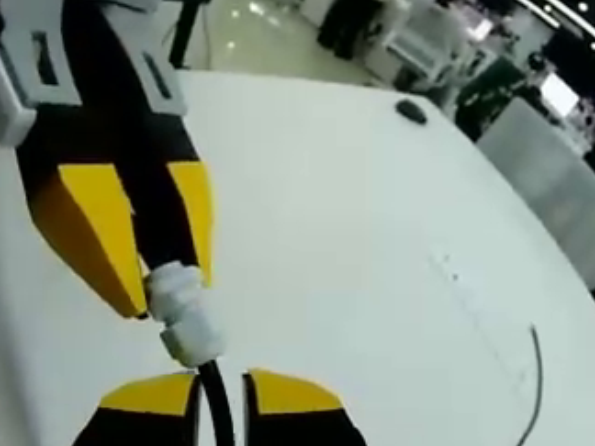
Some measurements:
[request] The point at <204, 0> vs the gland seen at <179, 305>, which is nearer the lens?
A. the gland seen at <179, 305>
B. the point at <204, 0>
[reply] A
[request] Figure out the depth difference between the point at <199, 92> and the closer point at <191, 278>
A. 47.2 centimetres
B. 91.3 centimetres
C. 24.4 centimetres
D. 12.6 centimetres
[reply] A
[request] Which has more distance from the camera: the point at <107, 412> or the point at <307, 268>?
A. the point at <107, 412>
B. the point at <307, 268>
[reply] B
